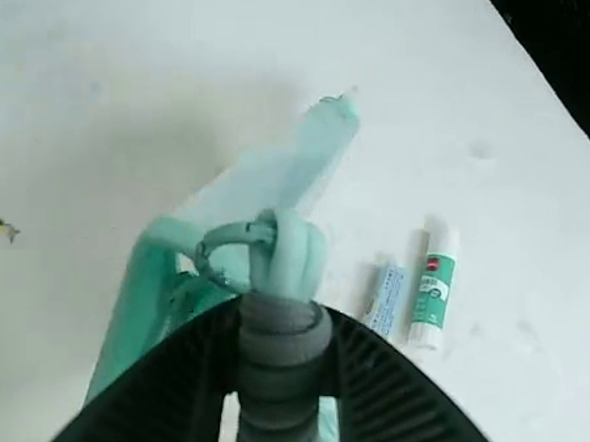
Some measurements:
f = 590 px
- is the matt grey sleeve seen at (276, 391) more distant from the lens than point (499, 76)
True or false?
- false
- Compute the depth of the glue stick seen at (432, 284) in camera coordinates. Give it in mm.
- 397 millimetres
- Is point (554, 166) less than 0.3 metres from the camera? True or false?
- false
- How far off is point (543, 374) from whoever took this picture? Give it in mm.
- 413 millimetres
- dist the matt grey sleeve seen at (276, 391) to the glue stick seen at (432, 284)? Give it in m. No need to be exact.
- 0.30 metres
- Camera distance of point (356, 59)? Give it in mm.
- 440 millimetres
